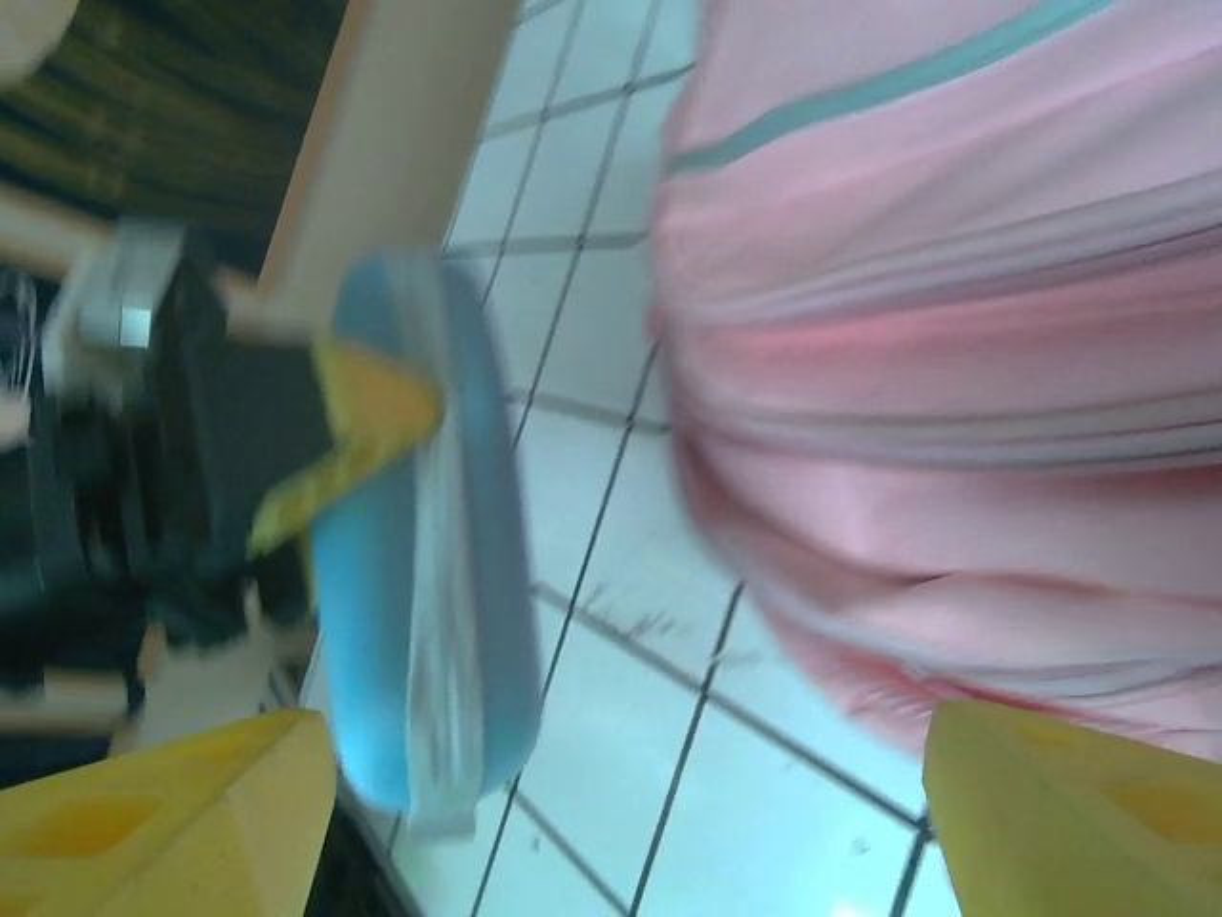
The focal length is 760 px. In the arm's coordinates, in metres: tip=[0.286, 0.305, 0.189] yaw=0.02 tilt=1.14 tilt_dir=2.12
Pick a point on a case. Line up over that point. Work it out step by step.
Case: pixel (411, 554)
Going straight down, the gripper lands at: (1119, 772)
Gap right in the image ≈ -0.099 m
Gap up in the image ≈ 0.054 m
Image right, in the arm's axes = (cos(yaw), sin(yaw)) = (cos(0.02), sin(0.02)) = (1.000, 0.020)
Image up, in the arm's axes = (-sin(yaw), cos(yaw)) = (-0.020, 1.000)
Move = gap right · image right + gap up · image up = -0.099 · (1.000, 0.020) + 0.054 · (-0.020, 1.000) = (-0.100, 0.052) m
Target = tip + move = (0.286, 0.305) + (-0.100, 0.052) = (0.186, 0.357) m
Distance to move = √((-0.100)² + 0.052²) = 0.113 m
Lined up to begin with (within 0.02 m)? 0.113 ≥ 0.02, so no
